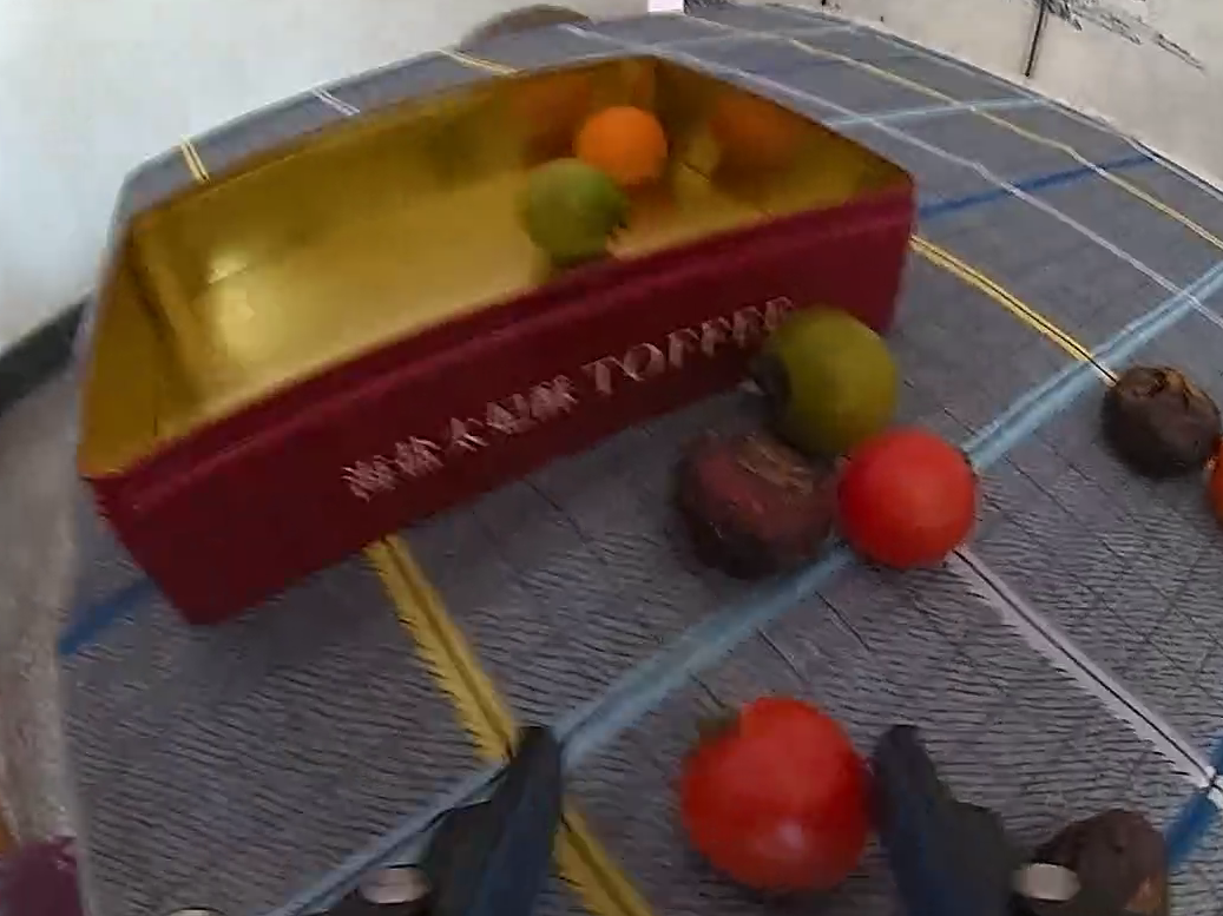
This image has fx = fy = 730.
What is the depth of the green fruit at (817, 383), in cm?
18.0
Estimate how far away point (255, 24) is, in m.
0.990
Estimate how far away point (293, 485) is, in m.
0.136
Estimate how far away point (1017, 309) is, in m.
0.237
